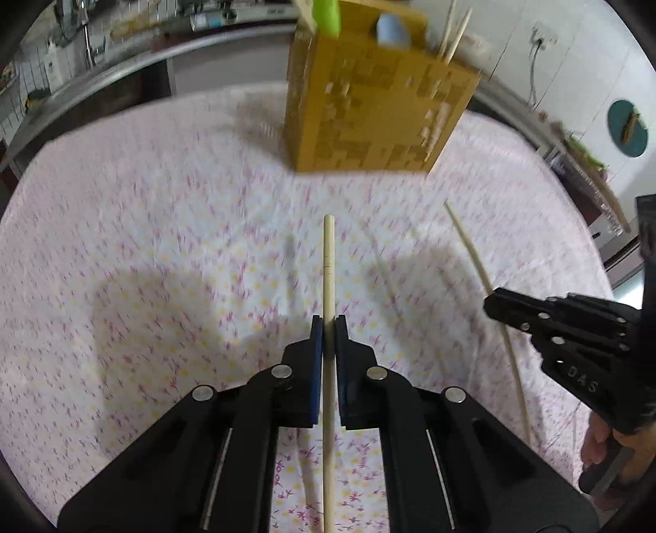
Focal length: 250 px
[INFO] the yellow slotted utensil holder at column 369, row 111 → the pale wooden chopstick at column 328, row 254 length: 5.1 inches.
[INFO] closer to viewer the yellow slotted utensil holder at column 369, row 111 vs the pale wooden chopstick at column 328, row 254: The pale wooden chopstick.
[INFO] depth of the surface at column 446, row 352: 6.5 inches.
